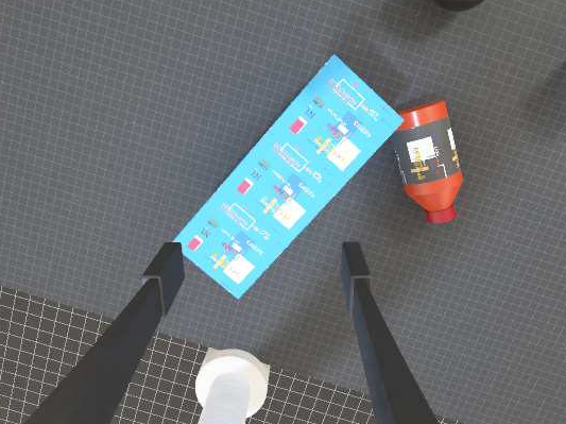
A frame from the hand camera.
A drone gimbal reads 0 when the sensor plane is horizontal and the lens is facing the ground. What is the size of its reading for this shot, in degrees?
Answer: 14
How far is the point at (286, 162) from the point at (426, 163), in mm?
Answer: 159
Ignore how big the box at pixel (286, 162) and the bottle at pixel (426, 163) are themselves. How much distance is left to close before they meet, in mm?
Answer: 7
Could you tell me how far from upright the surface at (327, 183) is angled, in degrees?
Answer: 90
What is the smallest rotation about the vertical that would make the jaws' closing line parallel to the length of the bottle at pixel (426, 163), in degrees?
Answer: 73
